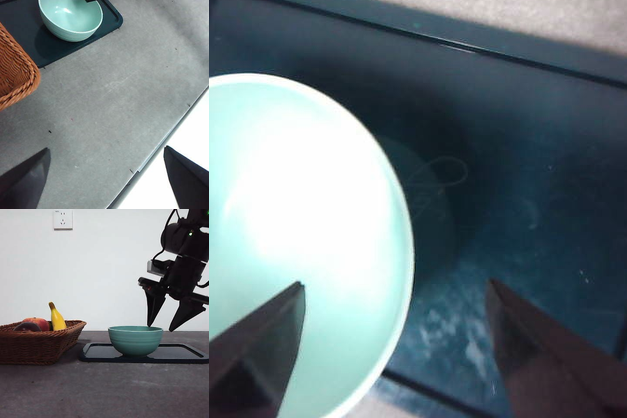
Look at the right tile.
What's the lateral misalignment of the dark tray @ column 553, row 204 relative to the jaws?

Right 6.5 centimeters.

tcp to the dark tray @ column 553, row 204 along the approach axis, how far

About 5.4 centimeters.

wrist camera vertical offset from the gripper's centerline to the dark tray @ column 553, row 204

Up 0.6 centimeters.

